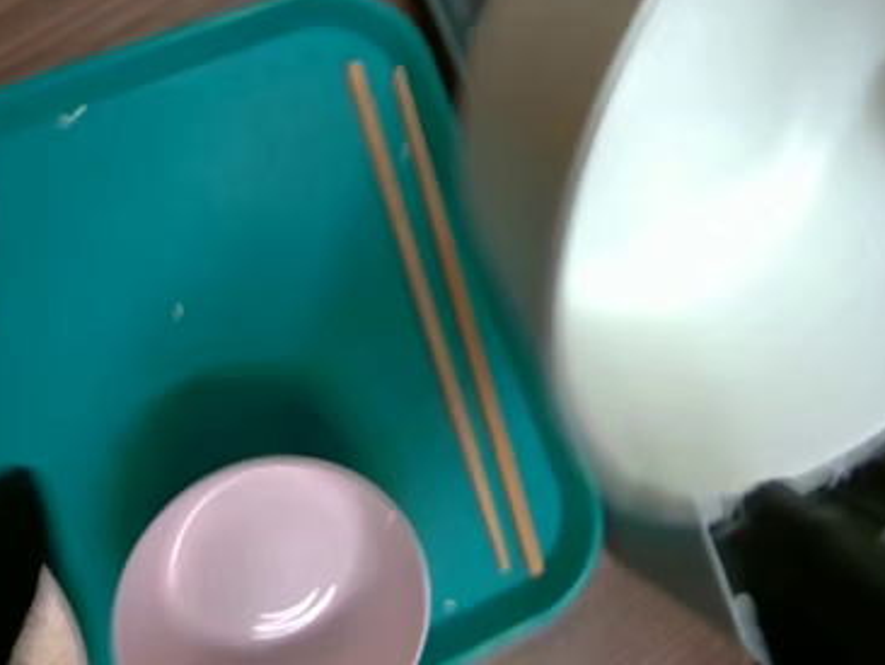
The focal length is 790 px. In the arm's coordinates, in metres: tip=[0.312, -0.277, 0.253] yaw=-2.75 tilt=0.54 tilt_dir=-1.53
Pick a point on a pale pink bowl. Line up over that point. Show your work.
Pale pink bowl: pixel (276, 576)
Where the gripper would land: (278, 334)
Gap right in the picture ≈ 0.000 m
Gap up in the picture ≈ -0.106 m
Picture right, in the arm's axes = (cos(yaw), sin(yaw)) = (cos(-2.75), sin(-2.75)) = (-0.924, -0.382)
Picture up, in the arm's axes = (-sin(yaw), cos(yaw)) = (0.382, -0.924)
Move = gap right · picture right + gap up · picture up = 0.000 · (-0.924, -0.382) + (-0.106) · (0.382, -0.924) = (-0.040, 0.098) m
New position = tip + move = (0.312, -0.277) + (-0.040, 0.098) = (0.272, -0.179) m
Length of the move = √((-0.040)² + 0.098²) = 0.106 m
Lined up before moving (within 0.02 m)? 0.106 ≥ 0.02, so no
